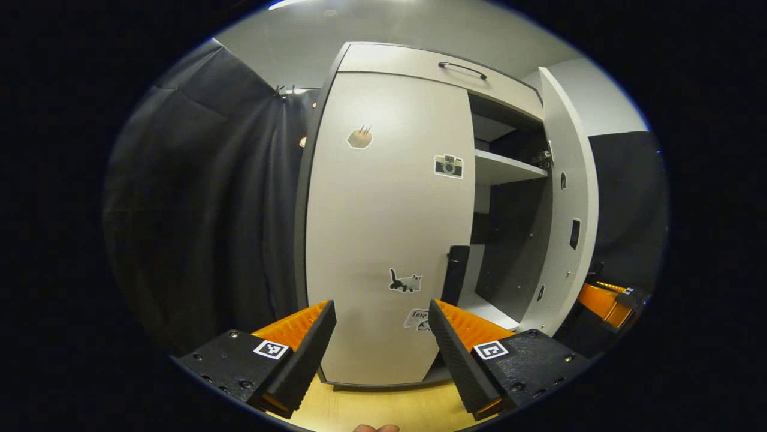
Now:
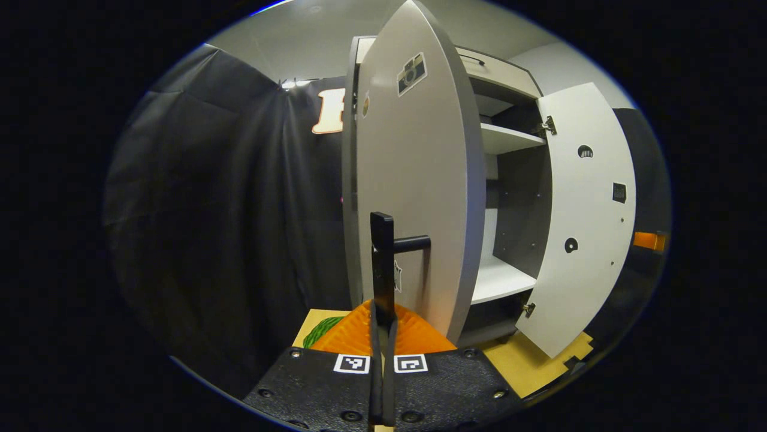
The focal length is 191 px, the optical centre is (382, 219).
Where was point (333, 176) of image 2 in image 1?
hidden
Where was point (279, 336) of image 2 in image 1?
hidden
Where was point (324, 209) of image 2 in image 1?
hidden
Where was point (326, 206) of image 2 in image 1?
hidden
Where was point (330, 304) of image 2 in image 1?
hidden
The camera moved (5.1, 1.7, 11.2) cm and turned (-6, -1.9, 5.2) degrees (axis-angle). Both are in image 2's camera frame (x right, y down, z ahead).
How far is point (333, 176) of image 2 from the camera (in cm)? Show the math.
Match in image 1: hidden, so can't triangulate
Depth by eye ≈ 78.4 cm
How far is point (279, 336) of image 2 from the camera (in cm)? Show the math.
Match in image 1: hidden, so can't triangulate
Depth by eye ≈ 68.9 cm
